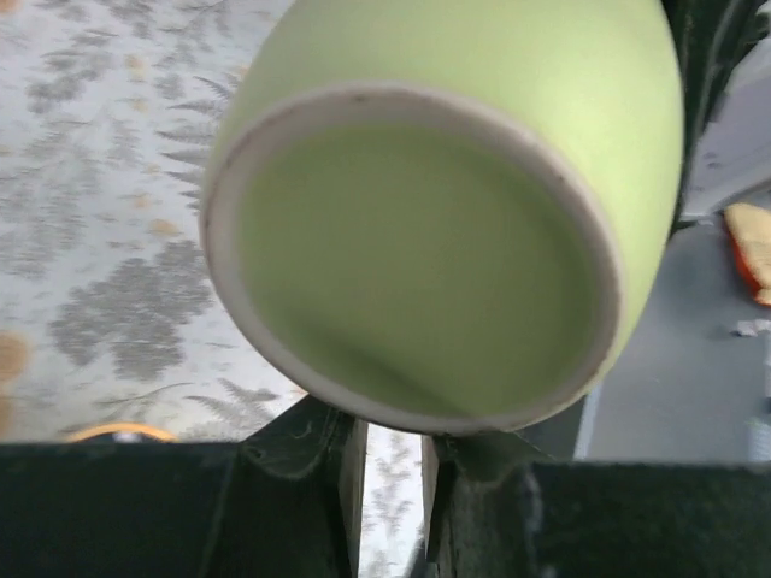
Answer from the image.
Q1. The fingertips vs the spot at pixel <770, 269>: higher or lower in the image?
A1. lower

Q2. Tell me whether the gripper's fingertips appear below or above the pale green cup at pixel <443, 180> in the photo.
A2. below

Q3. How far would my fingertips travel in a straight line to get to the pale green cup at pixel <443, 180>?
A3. 3.8 in

